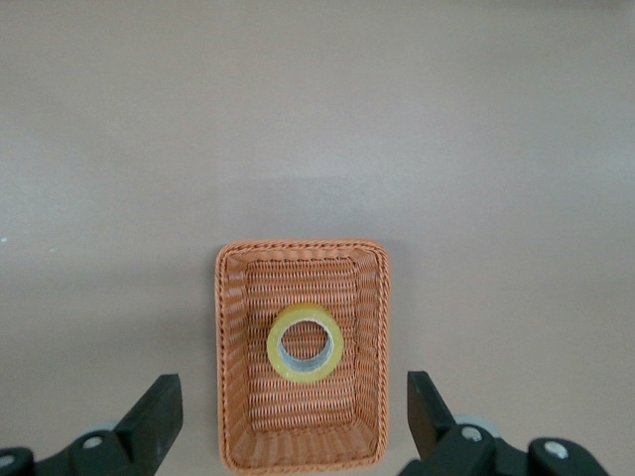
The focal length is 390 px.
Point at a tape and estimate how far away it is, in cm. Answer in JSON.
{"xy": [303, 371], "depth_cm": 56.8}
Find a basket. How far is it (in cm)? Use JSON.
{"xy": [281, 425], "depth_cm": 60.3}
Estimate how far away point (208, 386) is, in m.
0.59
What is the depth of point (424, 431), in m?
0.12
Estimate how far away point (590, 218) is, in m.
0.62
